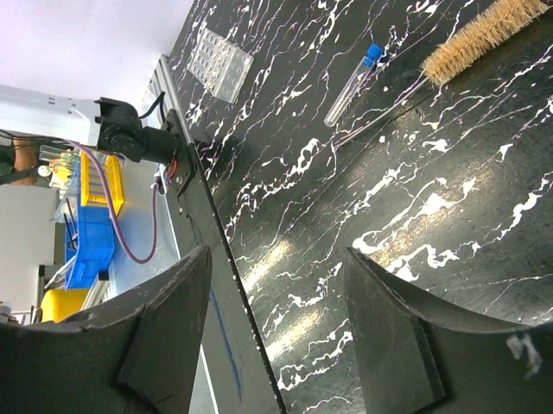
Guess how far pixel (40, 215) is from the lens. No need to be exact. 2377 mm
which of pixel (434, 263) and pixel (85, 120) does the camera see from farther away Pixel (85, 120)
Depth of pixel (15, 118) from the viewer? No need to be exact. 472 mm
Which one's nearer, pixel (449, 291) or pixel (238, 76)? Pixel (449, 291)
